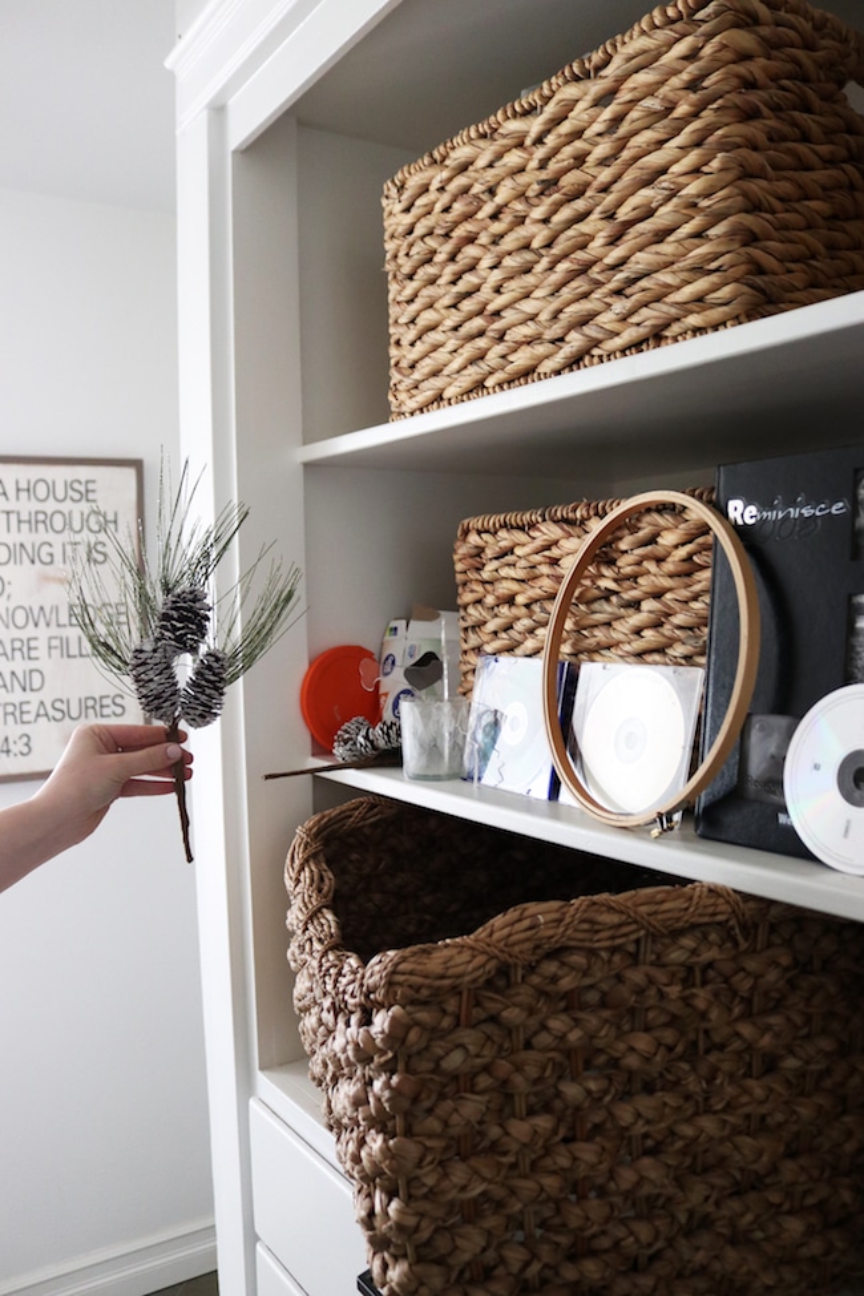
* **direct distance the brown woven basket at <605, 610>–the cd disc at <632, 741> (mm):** 114
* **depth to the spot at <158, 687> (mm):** 1252
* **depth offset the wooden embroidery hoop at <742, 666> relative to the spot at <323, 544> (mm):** -487
